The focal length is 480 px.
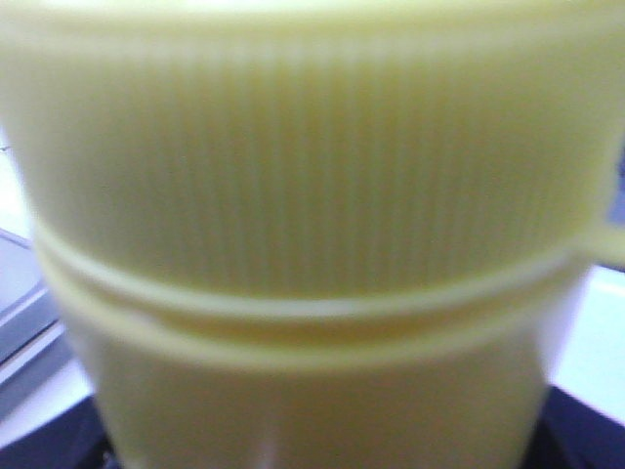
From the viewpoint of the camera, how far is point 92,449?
0.060 metres

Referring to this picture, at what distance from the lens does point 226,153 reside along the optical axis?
0.156m

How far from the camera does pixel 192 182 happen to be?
6.41 inches

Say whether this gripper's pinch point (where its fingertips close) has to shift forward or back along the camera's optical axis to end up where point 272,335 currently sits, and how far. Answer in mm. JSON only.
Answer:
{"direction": "forward", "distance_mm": 26}

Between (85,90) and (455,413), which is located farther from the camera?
(85,90)

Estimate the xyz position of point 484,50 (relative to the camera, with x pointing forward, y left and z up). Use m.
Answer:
(0.156, -0.057, 0.056)

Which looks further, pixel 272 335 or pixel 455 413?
pixel 272 335

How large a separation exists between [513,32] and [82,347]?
199 millimetres

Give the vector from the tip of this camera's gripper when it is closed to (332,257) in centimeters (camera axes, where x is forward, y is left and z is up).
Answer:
(5.1, -0.5, 2.0)

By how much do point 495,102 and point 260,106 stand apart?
0.078 m

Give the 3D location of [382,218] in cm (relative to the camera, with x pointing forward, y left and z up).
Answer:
(16.2, -2.5, 0.2)

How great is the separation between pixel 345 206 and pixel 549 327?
12.3 cm

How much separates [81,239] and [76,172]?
0.031 metres

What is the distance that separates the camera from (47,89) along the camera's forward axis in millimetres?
178

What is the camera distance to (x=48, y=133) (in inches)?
7.22

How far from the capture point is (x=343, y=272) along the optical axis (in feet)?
0.560

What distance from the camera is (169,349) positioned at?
6.34 inches

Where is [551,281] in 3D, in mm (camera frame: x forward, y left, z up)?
(224, -112, -27)

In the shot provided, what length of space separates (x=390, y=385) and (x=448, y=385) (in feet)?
0.038

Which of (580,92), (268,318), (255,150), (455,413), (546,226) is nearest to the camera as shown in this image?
(455,413)

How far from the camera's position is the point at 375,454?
7.5cm

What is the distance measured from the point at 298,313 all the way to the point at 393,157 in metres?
0.063

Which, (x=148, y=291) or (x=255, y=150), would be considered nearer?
(x=255, y=150)

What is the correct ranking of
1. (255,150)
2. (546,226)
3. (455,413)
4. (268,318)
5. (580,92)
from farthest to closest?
1. (546,226)
2. (580,92)
3. (255,150)
4. (268,318)
5. (455,413)

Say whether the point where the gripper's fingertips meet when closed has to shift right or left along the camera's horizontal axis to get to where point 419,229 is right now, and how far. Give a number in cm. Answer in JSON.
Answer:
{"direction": "right", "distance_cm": 3.5}

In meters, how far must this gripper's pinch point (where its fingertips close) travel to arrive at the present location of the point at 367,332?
0.058

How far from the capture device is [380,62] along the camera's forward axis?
0.153 m
